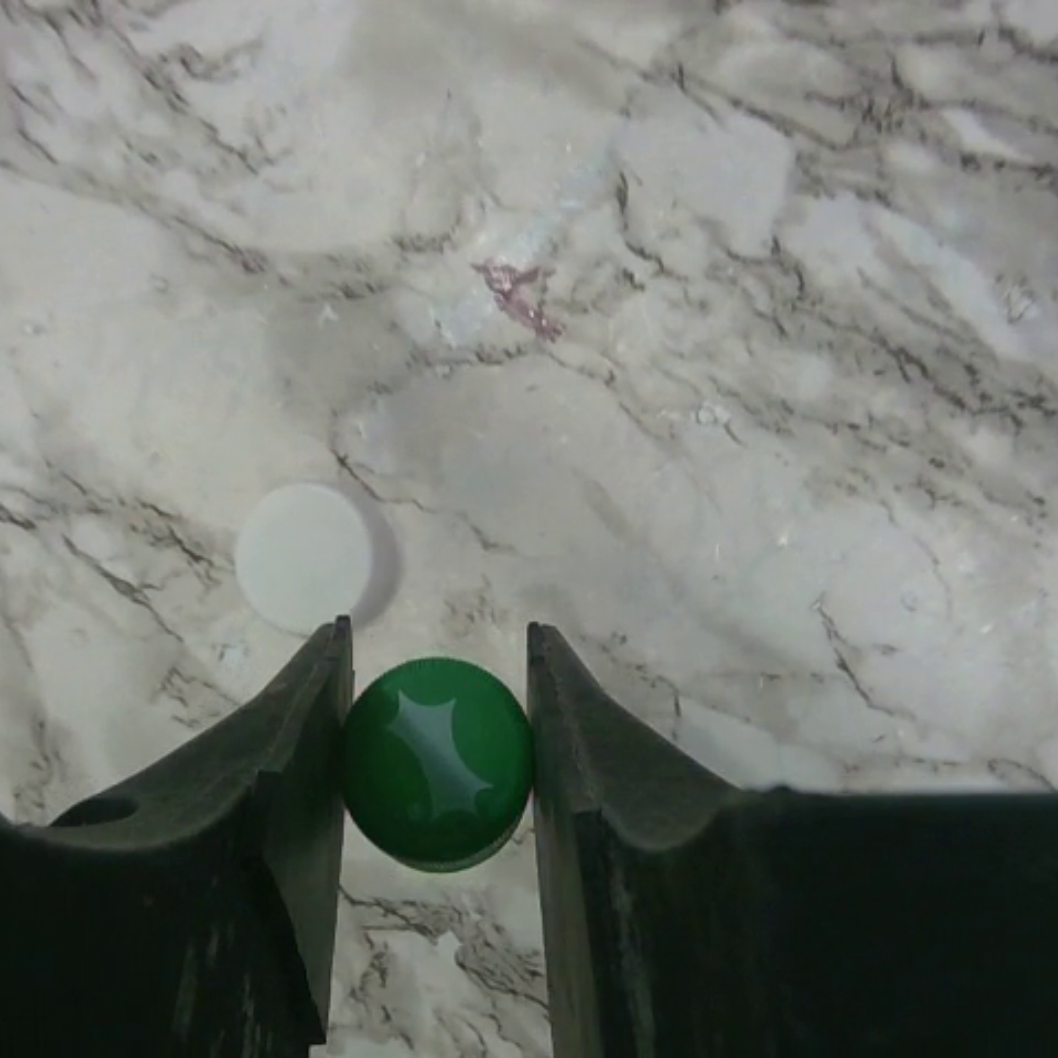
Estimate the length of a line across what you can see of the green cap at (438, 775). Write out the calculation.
True size ≈ 3.0 cm
Endpoints: (438, 657), (438, 869)
Apparent size = 869 − 657 = 212 px
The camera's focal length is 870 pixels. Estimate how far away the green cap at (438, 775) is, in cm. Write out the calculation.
Depth = focal length × true size ÷ apparent size = 870 × 3.0 ÷ 212 = 12.3 cm
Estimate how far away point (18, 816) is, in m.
0.250
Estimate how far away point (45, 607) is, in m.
0.248
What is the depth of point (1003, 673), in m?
0.187
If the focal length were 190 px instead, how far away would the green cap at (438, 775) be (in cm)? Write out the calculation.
Depth = focal length × true size ÷ apparent size = 190 × 3.0 ÷ 212 = 2.7 cm
